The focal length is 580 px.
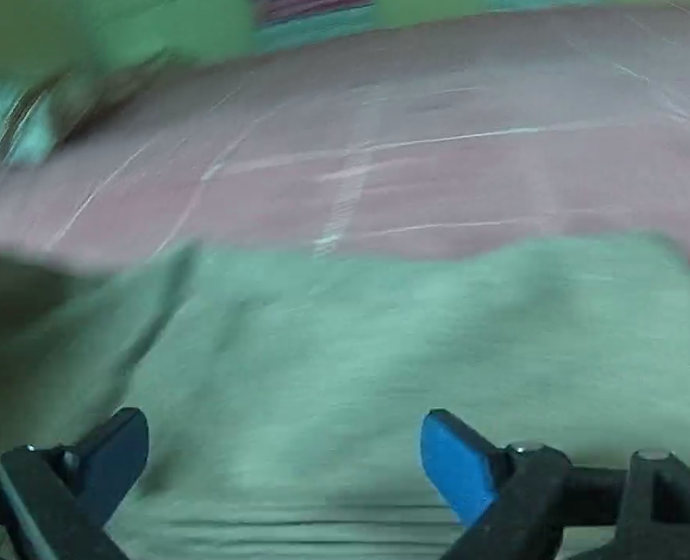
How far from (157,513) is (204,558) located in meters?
0.03

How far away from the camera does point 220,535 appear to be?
199mm

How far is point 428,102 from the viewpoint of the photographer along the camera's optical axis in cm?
63.2

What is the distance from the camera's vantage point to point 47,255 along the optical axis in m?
0.50

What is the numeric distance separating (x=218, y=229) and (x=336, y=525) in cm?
31.1

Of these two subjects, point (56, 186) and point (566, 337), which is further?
point (56, 186)

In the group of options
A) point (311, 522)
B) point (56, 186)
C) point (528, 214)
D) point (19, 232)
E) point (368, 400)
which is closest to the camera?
point (311, 522)

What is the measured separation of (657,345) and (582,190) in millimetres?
188

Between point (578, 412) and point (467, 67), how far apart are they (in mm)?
636

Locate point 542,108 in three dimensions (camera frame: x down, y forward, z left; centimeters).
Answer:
(-17.1, 54.9, -20.1)

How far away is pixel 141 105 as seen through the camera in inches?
40.43

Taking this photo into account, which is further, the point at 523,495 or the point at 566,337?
the point at 566,337

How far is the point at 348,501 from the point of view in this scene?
0.20 meters

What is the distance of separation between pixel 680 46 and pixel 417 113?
441 millimetres

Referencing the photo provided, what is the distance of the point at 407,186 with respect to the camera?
450 millimetres

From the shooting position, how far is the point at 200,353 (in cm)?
29.5

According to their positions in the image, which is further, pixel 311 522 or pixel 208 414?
pixel 208 414

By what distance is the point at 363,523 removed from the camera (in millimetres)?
194

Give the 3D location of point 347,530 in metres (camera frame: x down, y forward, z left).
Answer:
(0.088, 0.192, -0.002)

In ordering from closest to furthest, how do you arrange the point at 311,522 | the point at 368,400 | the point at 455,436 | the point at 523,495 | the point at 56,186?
the point at 523,495, the point at 455,436, the point at 311,522, the point at 368,400, the point at 56,186

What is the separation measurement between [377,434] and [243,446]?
5.7cm

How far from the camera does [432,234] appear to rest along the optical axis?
0.38 metres

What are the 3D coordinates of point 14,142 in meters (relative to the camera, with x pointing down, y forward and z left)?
(-0.233, 0.846, 0.547)
